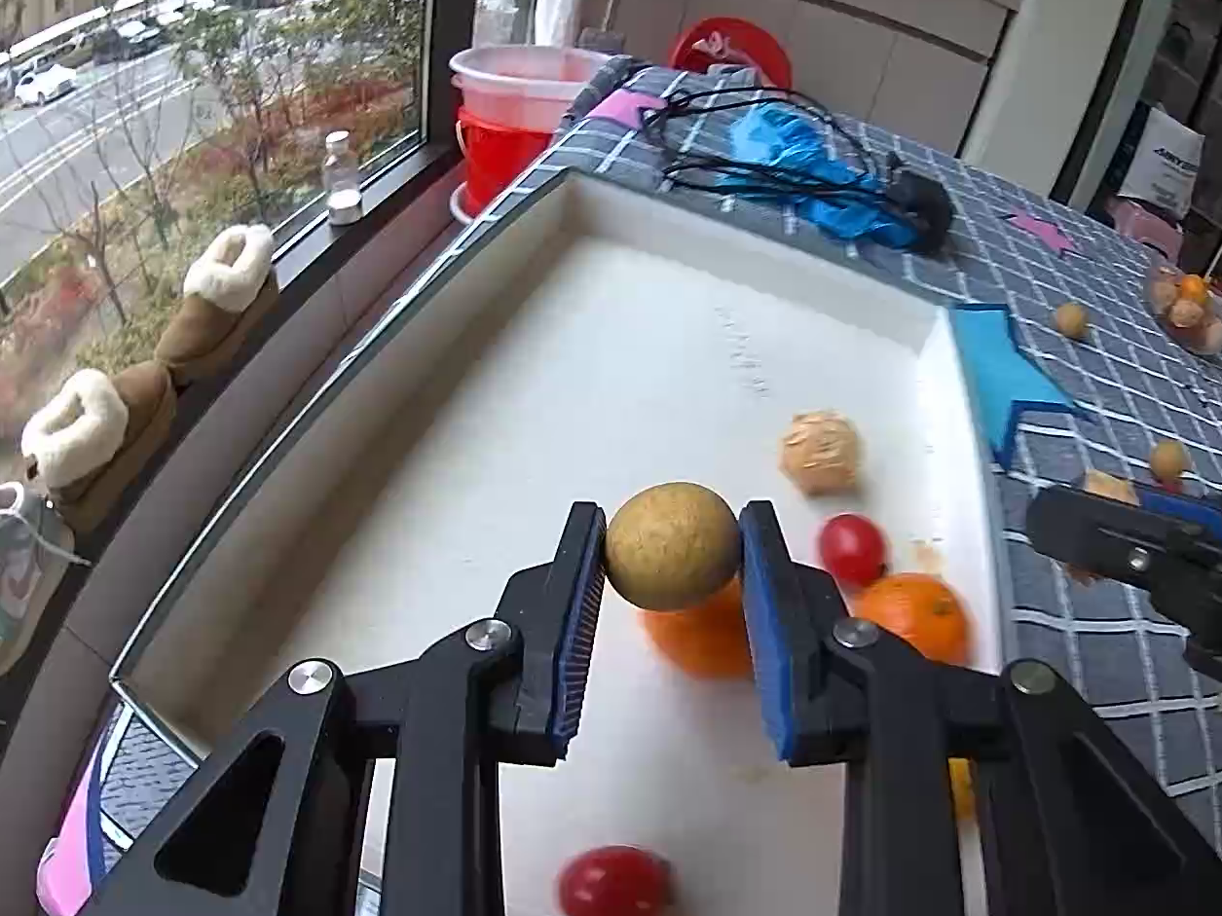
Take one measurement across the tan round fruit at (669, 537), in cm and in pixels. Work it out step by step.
Physical size: about 2.4 cm
Edges: (664, 484), (678, 610)
Size in the image = sqrt((678 - 664)^2 + (610 - 484)^2) = 127 px
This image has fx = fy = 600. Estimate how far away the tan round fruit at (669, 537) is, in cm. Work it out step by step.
Depth = focal length * physical size / size in the image = 600 * 2.4 / 127 = 11.3 cm
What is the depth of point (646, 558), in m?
0.10
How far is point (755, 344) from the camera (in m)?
0.27
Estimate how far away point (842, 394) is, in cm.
25.3
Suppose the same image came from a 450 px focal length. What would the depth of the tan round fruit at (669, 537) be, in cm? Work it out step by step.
Depth = focal length * physical size / size in the image = 450 * 2.4 / 127 = 8.5 cm
